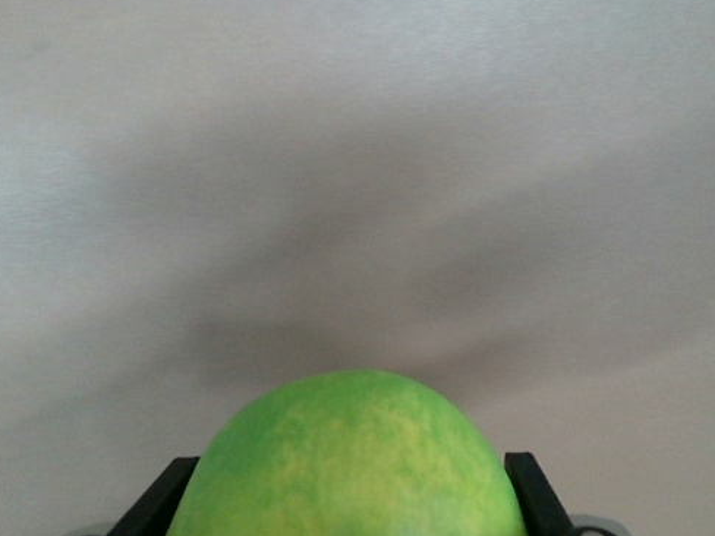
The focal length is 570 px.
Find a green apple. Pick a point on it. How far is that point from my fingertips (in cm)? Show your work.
Where the fingertips would meet: pixel (354, 467), depth ≈ 16.4 cm
Green apple: pixel (350, 492), depth ≈ 10.3 cm
Forward = object depth - fingertip depth = 10.3 - 16.4 = -6.1 cm
Right of the fingertips ≈ 0.3 cm
Down from the fingertips ≈ -1.8 cm
Straight-line distance = √(forward² + right² + down²) = √((-6.1)² + 0.3² + (-1.8)²) = 6.4 cm
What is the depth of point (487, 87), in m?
0.201
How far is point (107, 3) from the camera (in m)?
0.192
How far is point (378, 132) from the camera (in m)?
0.207
